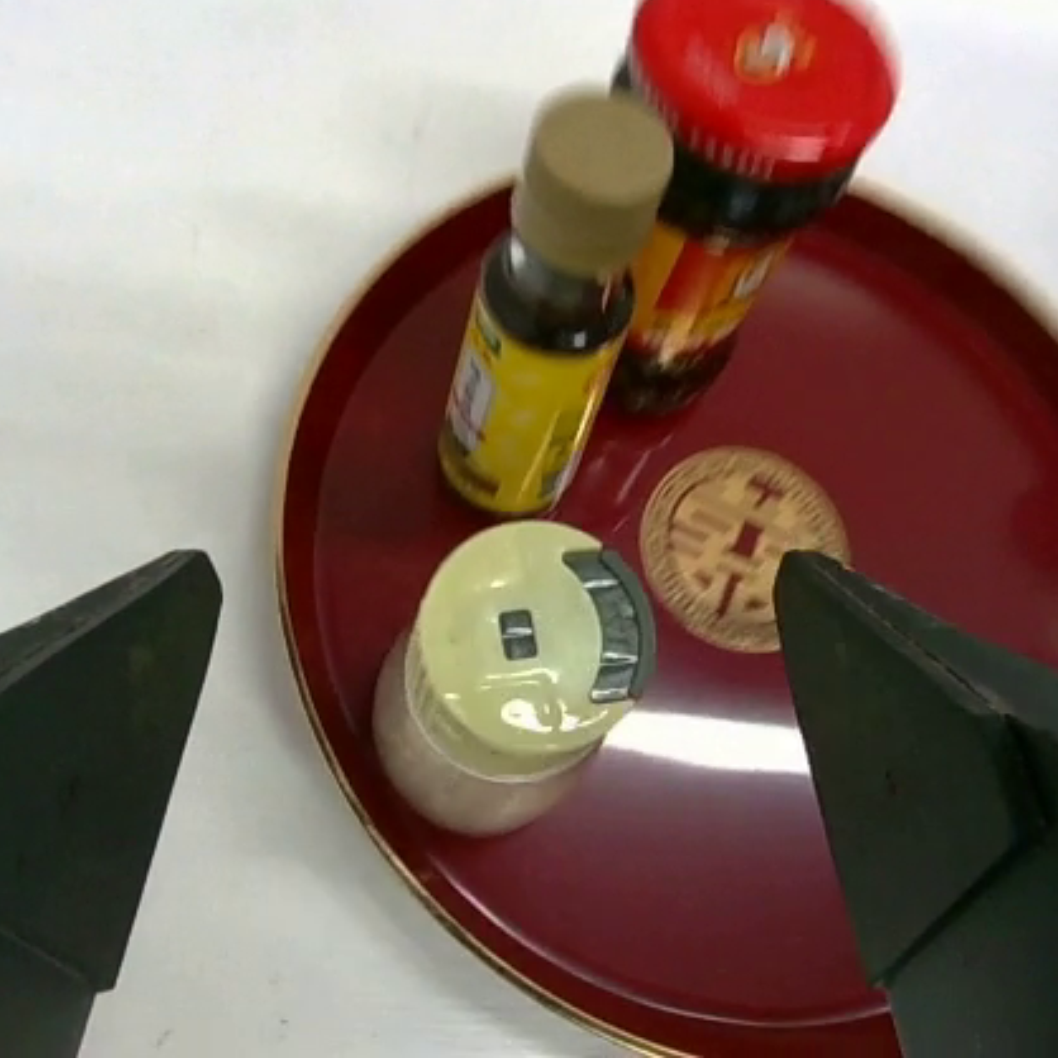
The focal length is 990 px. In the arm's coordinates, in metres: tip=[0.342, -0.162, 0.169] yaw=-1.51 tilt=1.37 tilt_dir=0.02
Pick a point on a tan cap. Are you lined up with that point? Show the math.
Tan cap: at (596, 180)
Spot straight below the gripper: (450, 659)
Error right in the picture ≈ 0.018 m
Error up in the picture ≈ 0.079 m
Picture right, in the arm's axes = (cos(yaw), sin(yaw)) = (cos(-1.51), sin(-1.51)) = (0.061, -0.998)
Picture up, in the arm's axes = (-sin(yaw), cos(yaw)) = (0.998, 0.061)
Move = error right · picture right + error up · picture up = 0.018 · (0.061, -0.998) + 0.079 · (0.998, 0.061) = (0.080, -0.013) m
Goal = tip + move = (0.342, -0.162) + (0.080, -0.013) = (0.422, -0.175) m
Length of the move = √(0.080² + (-0.013)²) = 0.081 m
Lined up (within 0.02 m)? 0.081 ≥ 0.02, so no
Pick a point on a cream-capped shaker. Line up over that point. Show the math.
Cream-capped shaker: at (504, 679)
Spot straight below the gripper: (450, 659)
Error right in the picture ≈ 0.011 m
Error up in the picture ≈ -0.004 m
Picture right, in the arm's axes = (cos(yaw), sin(yaw)) = (cos(-1.51), sin(-1.51)) = (0.061, -0.998)
Picture up, in the arm's axes = (-sin(yaw), cos(yaw)) = (0.998, 0.061)
Move = error right · picture right + error up · picture up = 0.011 · (0.061, -0.998) + (-0.004) · (0.998, 0.061) = (-0.003, -0.011) m
Goal = tip + move = (0.342, -0.162) + (-0.003, -0.011) = (0.339, -0.173) m
Length of the move = √((-0.003)² + (-0.011)²) = 0.011 m
Already lined up (within 0.02 m)? 0.011 < 0.02, so yes
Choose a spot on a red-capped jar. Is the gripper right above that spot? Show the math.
Red-capped jar: at (758, 148)
Spot straight below the gripper: (450, 659)
Error right in the picture ≈ 0.062 m
Error up in the picture ≈ 0.112 m
Picture right, in the arm's axes = (cos(yaw), sin(yaw)) = (cos(-1.51), sin(-1.51)) = (0.061, -0.998)
Picture up, in the arm's axes = (-sin(yaw), cos(yaw)) = (0.998, 0.061)
Move = error right · picture right + error up · picture up = 0.062 · (0.061, -0.998) + 0.112 · (0.998, 0.061) = (0.116, -0.055) m
Goal = tip + move = (0.342, -0.162) + (0.116, -0.055) = (0.458, -0.217) m
Length of the move = √(0.116² + (-0.055)²) = 0.128 m
Lined up (within 0.02 m)? 0.128 ≥ 0.02, so no
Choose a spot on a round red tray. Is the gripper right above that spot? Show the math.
Round red tray: at (947, 502)
Spot straight below the gripper: (450, 659)
Error right in the picture ≈ 0.188 m
Error up in the picture ≈ 0.096 m
Picture right, in the arm's axes = (cos(yaw), sin(yaw)) = (cos(-1.51), sin(-1.51)) = (0.061, -0.998)
Picture up, in the arm's axes = (-sin(yaw), cos(yaw)) = (0.998, 0.061)
Move = error right · picture right + error up · picture up = 0.188 · (0.061, -0.998) + 0.096 · (0.998, 0.061) = (0.107, -0.182) m
Goal = tip + move = (0.342, -0.162) + (0.107, -0.182) = (0.449, -0.344) m
Length of the move = √(0.107² + (-0.182)²) = 0.211 m
Lined up (within 0.02 m)? 0.211 ≥ 0.02, so no
